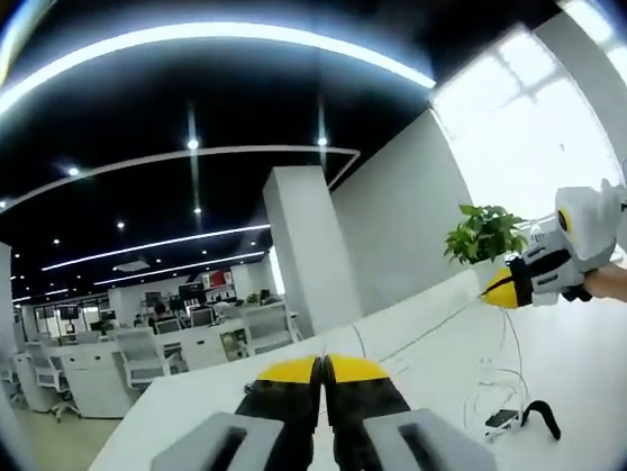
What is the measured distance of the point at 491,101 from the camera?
149.7 centimetres

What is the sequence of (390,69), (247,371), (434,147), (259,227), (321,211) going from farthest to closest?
(259,227) → (321,211) → (434,147) → (390,69) → (247,371)

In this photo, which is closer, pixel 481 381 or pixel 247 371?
pixel 481 381

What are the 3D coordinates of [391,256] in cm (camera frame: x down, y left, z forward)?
(27.7, -102.8, 300.0)

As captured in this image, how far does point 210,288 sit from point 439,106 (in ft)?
16.10

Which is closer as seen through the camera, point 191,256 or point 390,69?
point 390,69

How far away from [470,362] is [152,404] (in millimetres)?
766

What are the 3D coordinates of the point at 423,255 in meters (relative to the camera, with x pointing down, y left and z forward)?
(0.227, -1.274, 2.547)

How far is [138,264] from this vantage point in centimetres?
411.5

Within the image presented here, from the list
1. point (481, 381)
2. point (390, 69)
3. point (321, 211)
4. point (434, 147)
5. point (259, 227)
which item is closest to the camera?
point (481, 381)

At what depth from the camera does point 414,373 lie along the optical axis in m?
0.37

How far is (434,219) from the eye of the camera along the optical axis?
7.769ft

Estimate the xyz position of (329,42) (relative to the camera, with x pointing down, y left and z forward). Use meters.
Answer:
(-1.394, -0.110, 1.283)

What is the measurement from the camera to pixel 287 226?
272.8cm

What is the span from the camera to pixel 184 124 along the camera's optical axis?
77.80 inches

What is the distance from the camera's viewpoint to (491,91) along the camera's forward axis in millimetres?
1455

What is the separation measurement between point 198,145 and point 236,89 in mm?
846

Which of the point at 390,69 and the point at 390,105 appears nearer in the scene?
the point at 390,69

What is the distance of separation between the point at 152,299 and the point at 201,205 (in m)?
2.12

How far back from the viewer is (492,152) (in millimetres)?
1664

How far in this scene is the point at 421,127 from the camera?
231.0 centimetres

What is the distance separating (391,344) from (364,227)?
2.90 m

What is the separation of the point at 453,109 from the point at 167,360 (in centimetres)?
358.2
